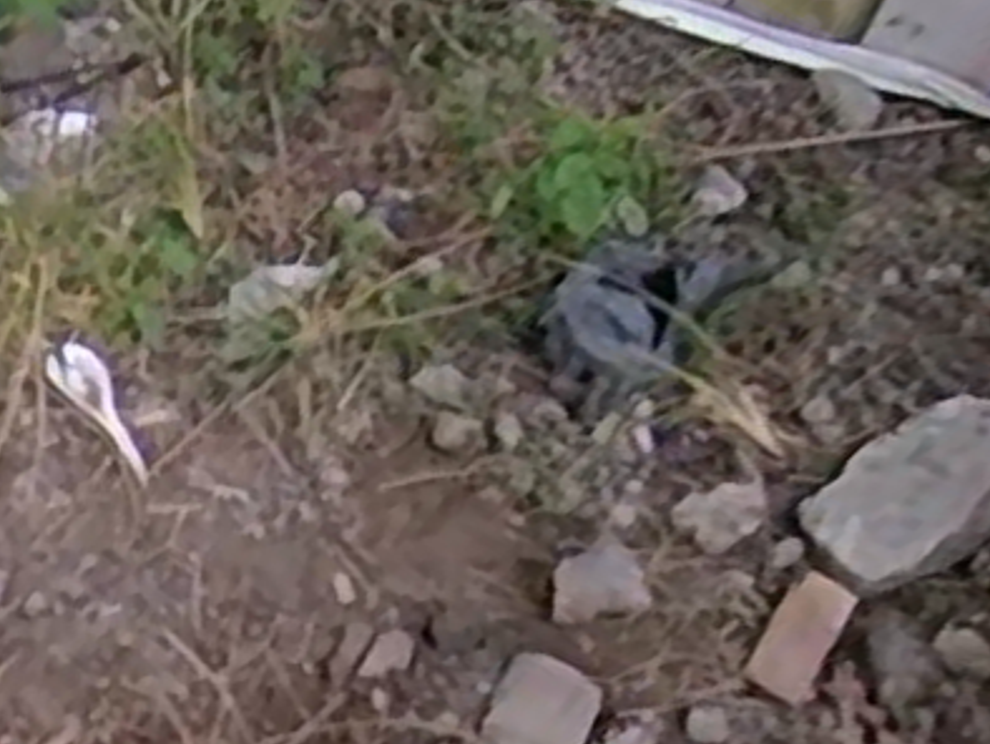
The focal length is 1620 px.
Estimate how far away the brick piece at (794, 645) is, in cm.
89.4
